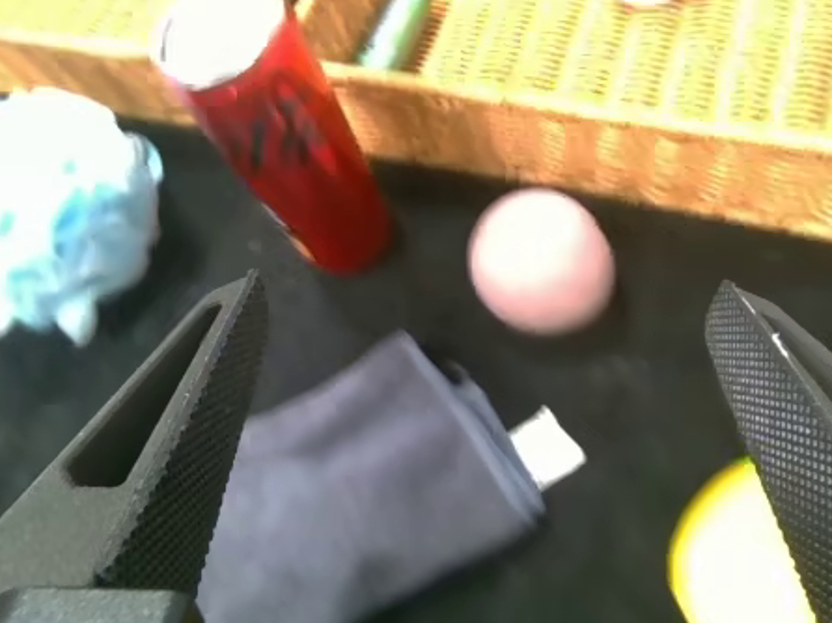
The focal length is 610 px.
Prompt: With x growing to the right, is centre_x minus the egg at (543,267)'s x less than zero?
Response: yes

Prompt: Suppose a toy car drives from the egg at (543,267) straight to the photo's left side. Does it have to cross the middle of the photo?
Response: yes

